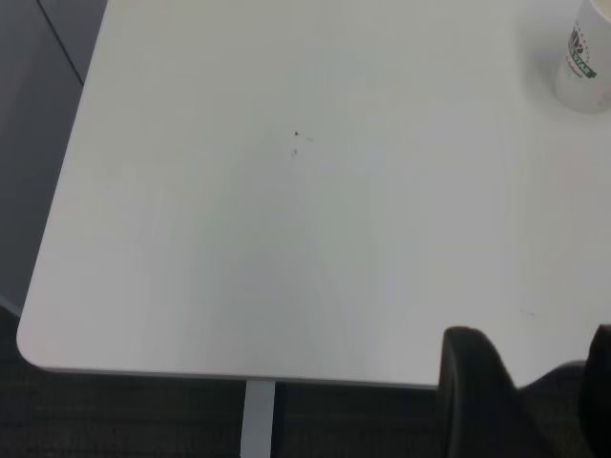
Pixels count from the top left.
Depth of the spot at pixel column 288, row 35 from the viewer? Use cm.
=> That's 61.6 cm.
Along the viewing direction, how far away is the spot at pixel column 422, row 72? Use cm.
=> Close to 59.0 cm.
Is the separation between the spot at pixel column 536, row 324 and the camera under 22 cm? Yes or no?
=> no
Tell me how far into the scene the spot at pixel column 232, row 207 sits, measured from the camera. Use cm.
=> Close to 52.5 cm.
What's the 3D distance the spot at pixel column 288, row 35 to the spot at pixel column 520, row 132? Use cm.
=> About 25.5 cm apart.
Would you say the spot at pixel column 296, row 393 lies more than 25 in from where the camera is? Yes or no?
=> yes
